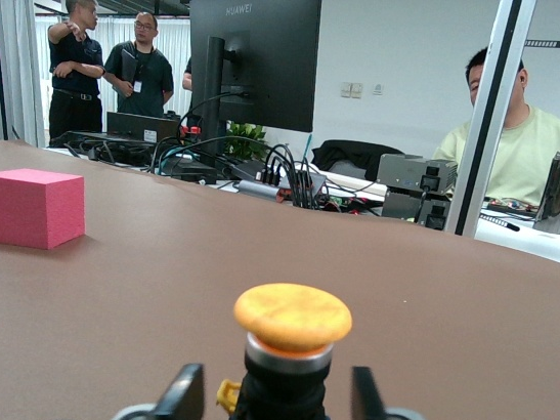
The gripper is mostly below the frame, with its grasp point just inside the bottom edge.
From the end effector fingertips to the red cube it is 29.7 centimetres.
